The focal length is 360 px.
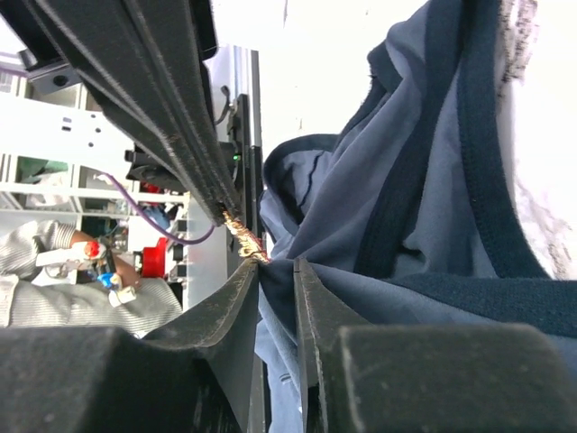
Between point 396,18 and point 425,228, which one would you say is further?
point 396,18

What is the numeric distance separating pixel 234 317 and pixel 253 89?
429mm

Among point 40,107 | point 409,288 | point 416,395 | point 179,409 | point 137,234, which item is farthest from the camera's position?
point 137,234

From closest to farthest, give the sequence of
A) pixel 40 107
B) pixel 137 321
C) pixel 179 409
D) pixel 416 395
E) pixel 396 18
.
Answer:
pixel 416 395 < pixel 179 409 < pixel 396 18 < pixel 40 107 < pixel 137 321

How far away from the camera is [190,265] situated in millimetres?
843

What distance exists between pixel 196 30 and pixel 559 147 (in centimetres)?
15.4

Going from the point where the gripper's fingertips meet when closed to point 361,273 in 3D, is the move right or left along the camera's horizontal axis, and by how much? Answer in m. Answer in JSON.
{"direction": "right", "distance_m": 0.038}

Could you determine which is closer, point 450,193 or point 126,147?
point 450,193

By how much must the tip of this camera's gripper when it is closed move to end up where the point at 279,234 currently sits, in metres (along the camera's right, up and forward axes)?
(-0.005, 0.005, 0.176)

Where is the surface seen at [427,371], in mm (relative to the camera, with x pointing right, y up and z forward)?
(12, -14, 32)

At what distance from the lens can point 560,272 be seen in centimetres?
12.9

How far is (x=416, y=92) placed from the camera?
17.0 centimetres

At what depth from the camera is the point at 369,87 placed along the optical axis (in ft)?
0.788

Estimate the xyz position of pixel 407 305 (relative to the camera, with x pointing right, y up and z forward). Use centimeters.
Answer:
(4.1, -3.0, 12.3)

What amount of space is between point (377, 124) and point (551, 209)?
0.260 feet

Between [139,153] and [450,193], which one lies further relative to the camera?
[139,153]

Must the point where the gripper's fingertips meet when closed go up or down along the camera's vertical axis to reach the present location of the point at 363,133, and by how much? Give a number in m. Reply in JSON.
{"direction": "up", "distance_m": 0.060}

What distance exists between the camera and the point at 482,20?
15.7 centimetres

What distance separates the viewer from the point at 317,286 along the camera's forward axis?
10.7cm

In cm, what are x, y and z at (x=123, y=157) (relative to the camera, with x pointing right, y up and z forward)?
(-19.1, 7.0, 40.3)

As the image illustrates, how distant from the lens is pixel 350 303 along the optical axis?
0.132 metres

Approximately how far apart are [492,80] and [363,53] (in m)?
0.119

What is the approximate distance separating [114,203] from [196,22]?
2437 mm

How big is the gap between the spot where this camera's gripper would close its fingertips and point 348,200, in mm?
46

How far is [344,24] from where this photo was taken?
0.894 ft

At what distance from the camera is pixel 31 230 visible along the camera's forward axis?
3.257ft

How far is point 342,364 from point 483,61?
163 millimetres
